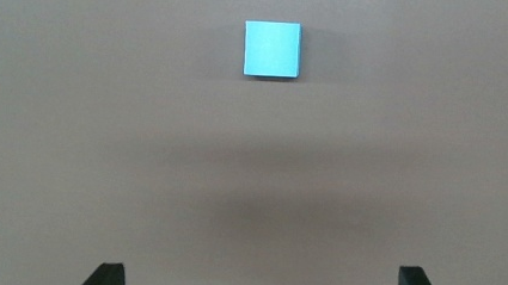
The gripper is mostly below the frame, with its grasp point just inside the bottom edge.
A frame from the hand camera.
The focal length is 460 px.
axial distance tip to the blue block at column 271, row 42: 14 in
